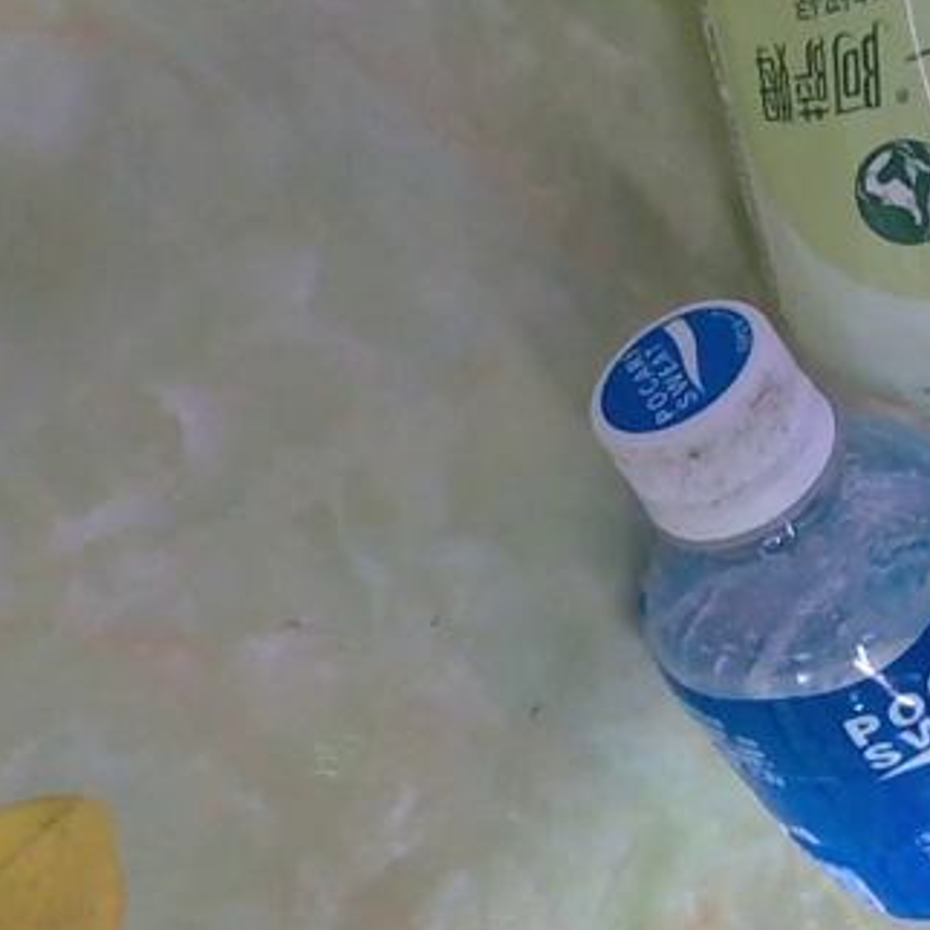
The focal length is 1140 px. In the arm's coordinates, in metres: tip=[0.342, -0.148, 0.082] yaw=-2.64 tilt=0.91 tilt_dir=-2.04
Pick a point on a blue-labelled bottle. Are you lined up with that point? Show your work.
Blue-labelled bottle: at (850, 625)
Going straight down, the gripper lands at: (172, 647)
Offset right in the picture ≈ 0.079 m
Offset up in the picture ≈ -0.001 m
Picture right, in the arm's axes = (cos(yaw), sin(yaw)) = (cos(-2.64), sin(-2.64)) = (-0.877, -0.481)
Picture up, in the arm's axes = (-sin(yaw), cos(yaw)) = (0.481, -0.877)
Move = offset right * picture right + offset up * picture up = 0.079 * (-0.877, -0.481) + (-0.001) * (0.481, -0.877) = (-0.070, -0.037) m
Target = tip + move = (0.342, -0.148) + (-0.070, -0.037) = (0.272, -0.185) m
Distance to move = sqrt((-0.070)^2 + (-0.037)^2) = 0.079 m
Lined up (within 0.02 m)? 0.079 >= 0.02, so no
